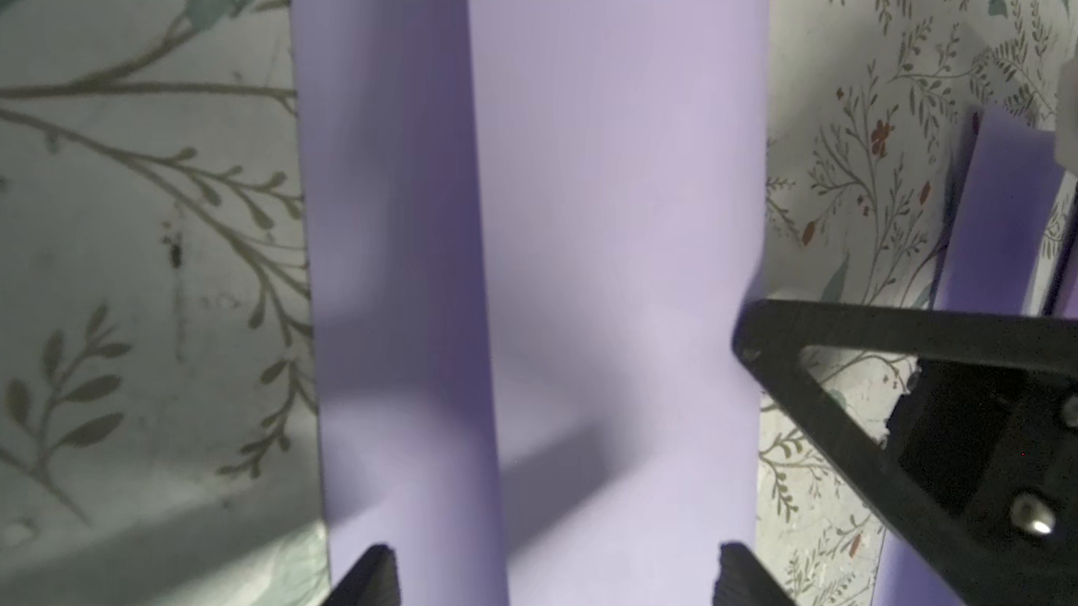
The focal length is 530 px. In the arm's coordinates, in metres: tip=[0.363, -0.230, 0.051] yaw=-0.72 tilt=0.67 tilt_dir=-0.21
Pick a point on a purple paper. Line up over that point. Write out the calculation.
Purple paper: at (614, 210)
Spot straight below the gripper: (473, 485)
Offset right in the image ≈ 0.029 m
Offset up in the image ≈ 0.059 m
Image right, in the arm's axes = (cos(yaw), sin(yaw)) = (cos(-0.72), sin(-0.72)) = (0.752, -0.659)
Image up, in the arm's axes = (-sin(yaw), cos(yaw)) = (0.659, 0.752)
Move = offset right × image right + offset up × image up = 0.029 × (0.752, -0.659) + 0.059 × (0.659, 0.752) = (0.061, 0.025) m
Goal = tip + move = (0.363, -0.230) + (0.061, 0.025) = (0.424, -0.205) m
Length of the move = √(0.061² + 0.025²) = 0.066 m
Lined up before the move (within 0.02 m)? 0.066 ≥ 0.02, so no
